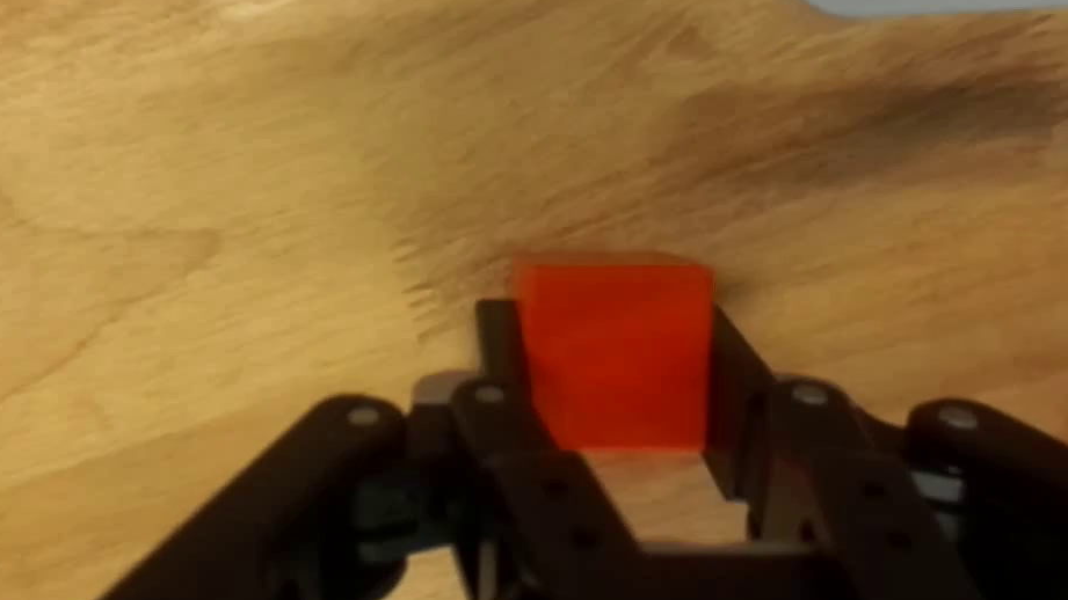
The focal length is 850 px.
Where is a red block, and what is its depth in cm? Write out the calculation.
Location: (616, 316)
Endpoints: (612, 448), (614, 263)
Size in the image = sqrt((614 - 612)**2 + (448 - 263)**2) = 185 px
True size ~ 3.3 cm
Depth = focal length * true size / size in the image = 850 * 3.3 / 185 = 15.2 cm
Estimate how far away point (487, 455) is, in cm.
10.7
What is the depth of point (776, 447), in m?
0.12
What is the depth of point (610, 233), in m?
0.17
